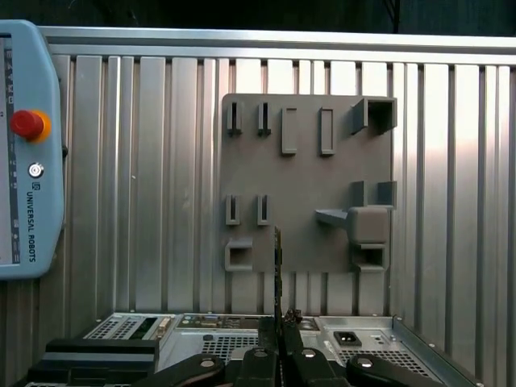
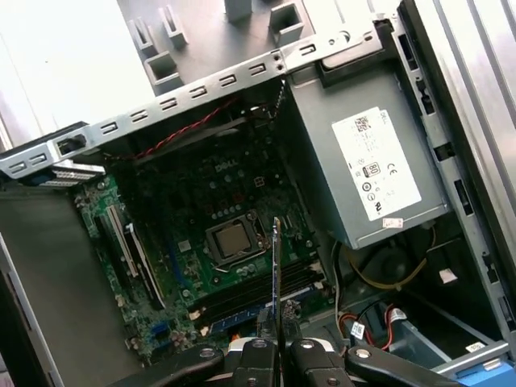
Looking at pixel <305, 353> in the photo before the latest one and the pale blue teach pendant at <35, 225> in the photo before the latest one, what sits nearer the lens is pixel <305, 353> in the photo before the latest one.
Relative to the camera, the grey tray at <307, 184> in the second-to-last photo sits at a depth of 389 mm.
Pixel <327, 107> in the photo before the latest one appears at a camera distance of 380 mm.
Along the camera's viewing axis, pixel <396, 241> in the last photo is 390 mm out.
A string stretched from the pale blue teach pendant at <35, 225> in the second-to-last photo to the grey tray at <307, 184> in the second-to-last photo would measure 316 mm.
